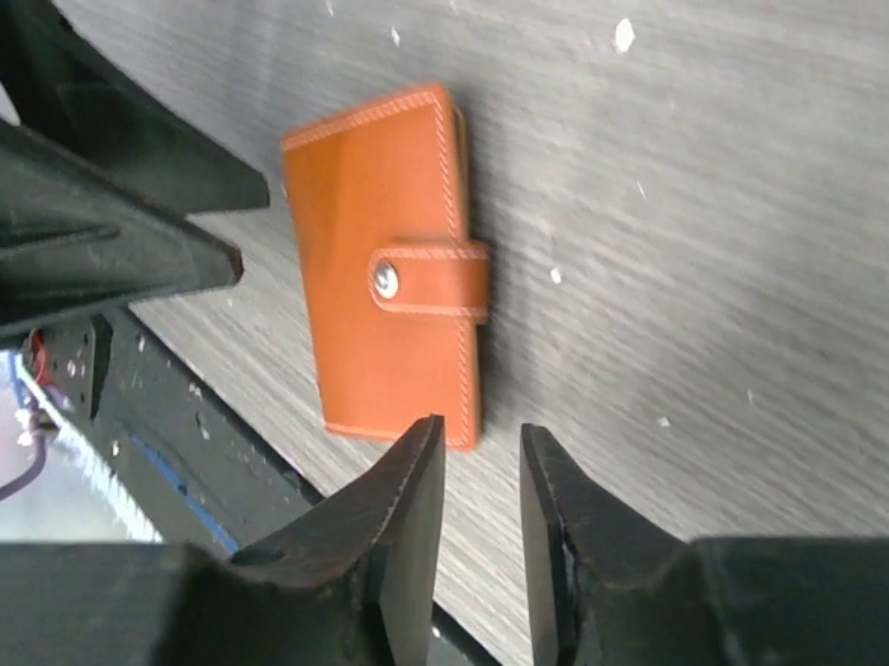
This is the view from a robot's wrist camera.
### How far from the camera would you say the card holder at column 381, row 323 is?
Seen from the camera, the card holder at column 381, row 323 lies at a depth of 8.1 inches.

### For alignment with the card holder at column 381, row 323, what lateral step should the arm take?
The side offset from the fingertips to the card holder at column 381, row 323 works out to 1.2 inches left.

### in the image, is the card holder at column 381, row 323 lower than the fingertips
No.

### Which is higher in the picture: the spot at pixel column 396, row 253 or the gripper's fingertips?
The spot at pixel column 396, row 253 is higher in the picture.

